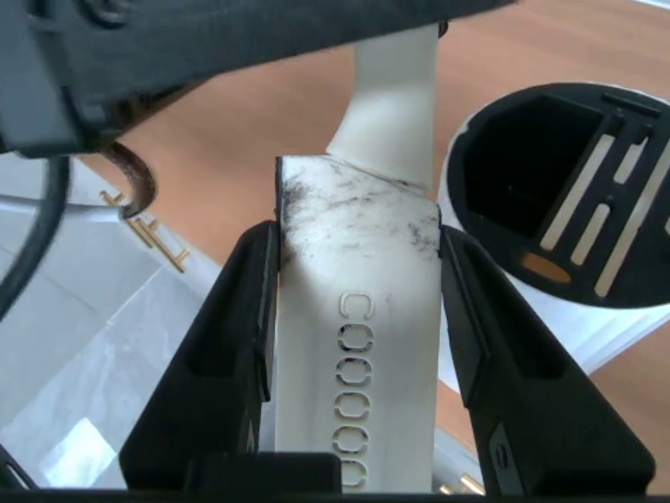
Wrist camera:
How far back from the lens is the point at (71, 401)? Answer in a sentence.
That's 131.2cm.
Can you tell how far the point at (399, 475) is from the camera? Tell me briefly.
Roughly 12.5cm from the viewpoint.
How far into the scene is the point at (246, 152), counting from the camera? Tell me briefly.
Roughly 58.2cm from the viewpoint.
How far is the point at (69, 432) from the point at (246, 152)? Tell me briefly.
About 114.2cm, straight-line.
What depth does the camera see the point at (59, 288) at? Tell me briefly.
Roughly 111.6cm from the viewpoint.
